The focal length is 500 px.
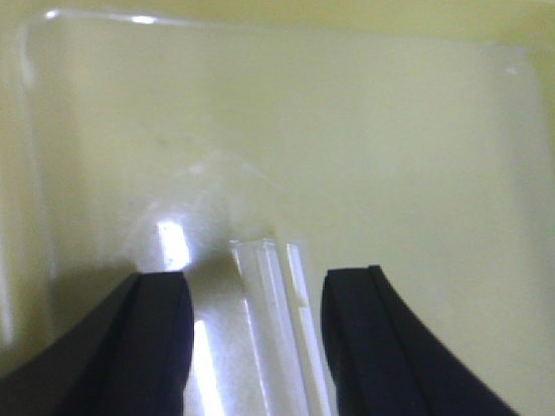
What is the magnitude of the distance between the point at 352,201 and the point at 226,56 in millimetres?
74

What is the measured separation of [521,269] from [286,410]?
5.83 inches

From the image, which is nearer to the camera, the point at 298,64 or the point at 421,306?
the point at 298,64

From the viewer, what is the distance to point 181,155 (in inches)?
6.17

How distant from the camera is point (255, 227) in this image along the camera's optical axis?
0.562 feet

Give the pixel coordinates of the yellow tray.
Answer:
(347,113)

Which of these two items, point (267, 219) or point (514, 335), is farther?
point (514, 335)

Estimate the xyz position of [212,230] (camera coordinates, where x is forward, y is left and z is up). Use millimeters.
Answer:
(162, 21, -7)

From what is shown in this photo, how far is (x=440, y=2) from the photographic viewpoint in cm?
19.4

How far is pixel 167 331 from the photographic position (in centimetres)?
8.9

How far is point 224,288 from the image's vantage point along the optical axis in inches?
6.44

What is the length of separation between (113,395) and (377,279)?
5.8cm

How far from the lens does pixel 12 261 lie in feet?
0.351

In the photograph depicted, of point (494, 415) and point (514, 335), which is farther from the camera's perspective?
point (514, 335)

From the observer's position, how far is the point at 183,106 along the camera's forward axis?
158mm

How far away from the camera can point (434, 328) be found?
218 mm

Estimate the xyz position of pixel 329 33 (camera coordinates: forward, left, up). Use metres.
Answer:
(0.192, -0.020, 0.068)

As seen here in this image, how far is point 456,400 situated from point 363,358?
17 mm
